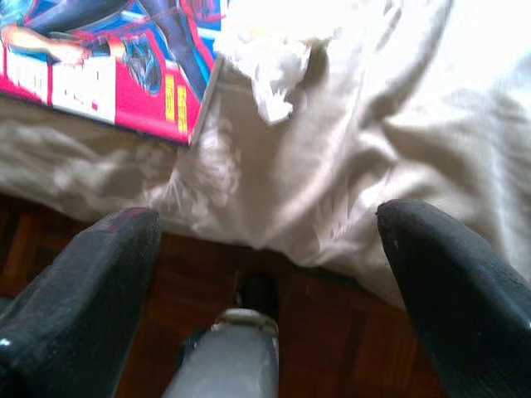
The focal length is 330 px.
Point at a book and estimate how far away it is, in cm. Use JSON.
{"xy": [129, 64], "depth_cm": 22.0}
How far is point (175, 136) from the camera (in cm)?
22.0
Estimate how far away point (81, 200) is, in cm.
25.8
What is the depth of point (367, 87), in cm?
21.7
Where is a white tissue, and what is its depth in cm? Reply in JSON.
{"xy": [266, 39], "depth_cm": 22.0}
